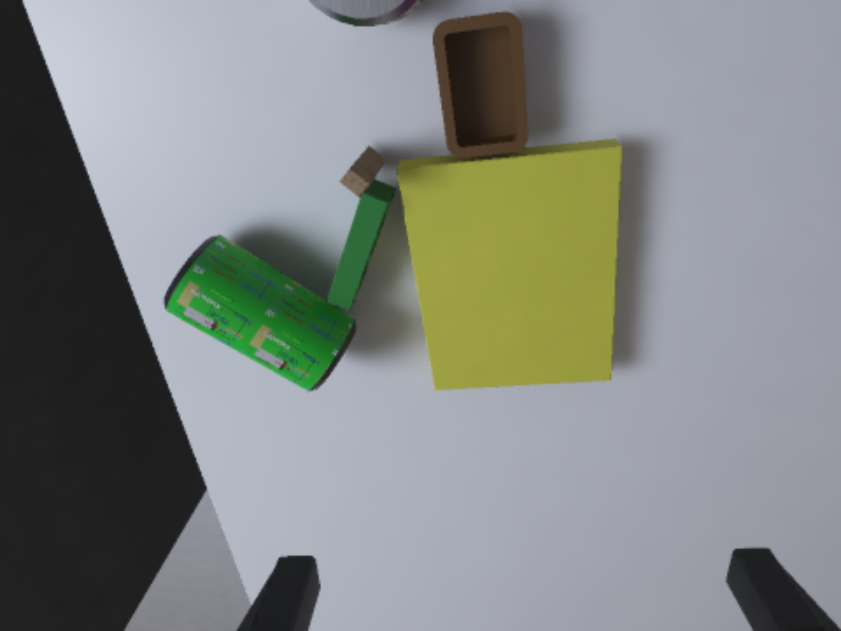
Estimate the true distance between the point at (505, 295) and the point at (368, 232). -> 0.109 metres
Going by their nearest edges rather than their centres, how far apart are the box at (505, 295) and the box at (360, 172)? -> 0.010 metres
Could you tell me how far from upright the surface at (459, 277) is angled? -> 90°
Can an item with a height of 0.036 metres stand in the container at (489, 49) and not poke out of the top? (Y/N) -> N
